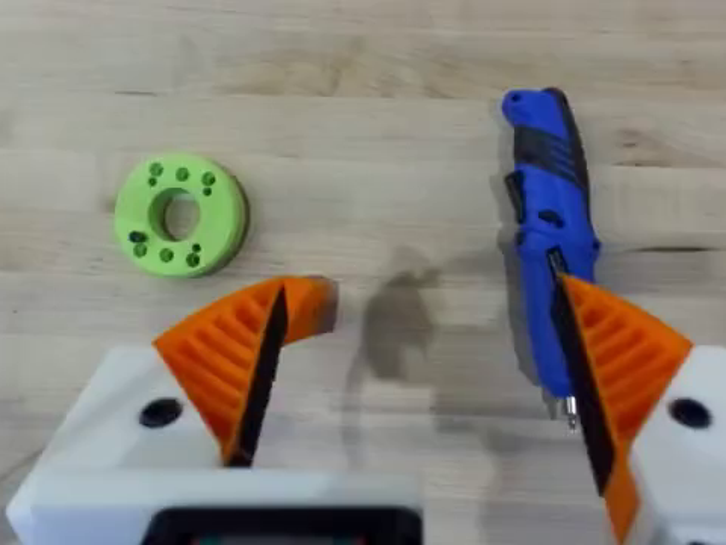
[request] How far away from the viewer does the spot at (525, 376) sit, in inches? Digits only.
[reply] 14.9
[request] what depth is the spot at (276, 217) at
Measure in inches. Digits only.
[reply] 16.1
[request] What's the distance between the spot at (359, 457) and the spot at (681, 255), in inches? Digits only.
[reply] 10.5
